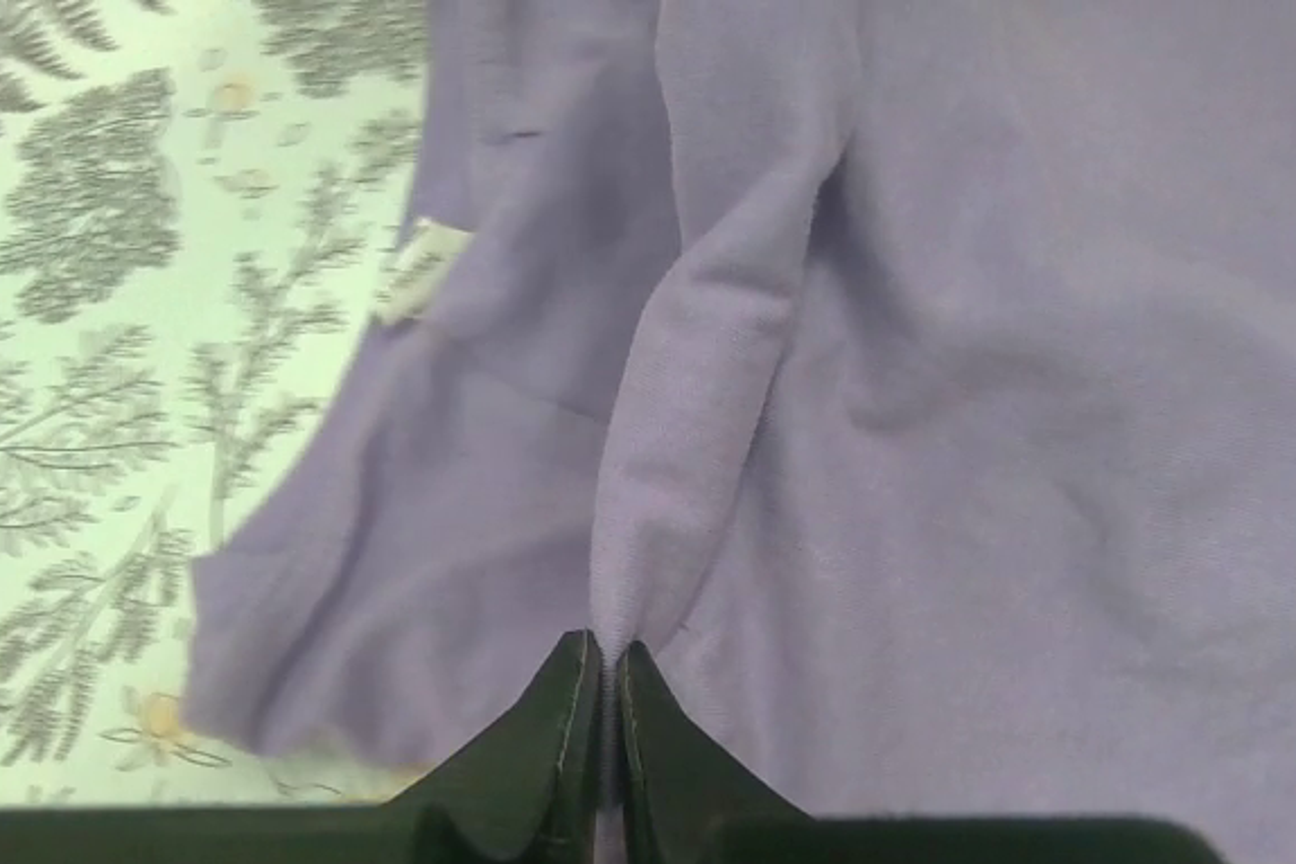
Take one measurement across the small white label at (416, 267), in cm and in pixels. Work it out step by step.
Physical span ≈ 2.8 cm
Edge pixels: (382, 321), (443, 226)
Apparent span = √((443 - 382)² + (321 - 226)²) = 113 px
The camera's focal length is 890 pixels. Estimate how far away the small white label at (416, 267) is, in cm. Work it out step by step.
Distance from the camera = focal length × physical span / apparent span = 890 × 2.8 / 113 = 22.1 cm
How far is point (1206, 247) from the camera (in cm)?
18.7
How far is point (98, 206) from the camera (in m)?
0.236
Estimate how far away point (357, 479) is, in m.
0.207
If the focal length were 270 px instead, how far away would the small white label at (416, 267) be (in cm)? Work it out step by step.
Distance from the camera = focal length × physical span / apparent span = 270 × 2.8 / 113 = 6.7 cm
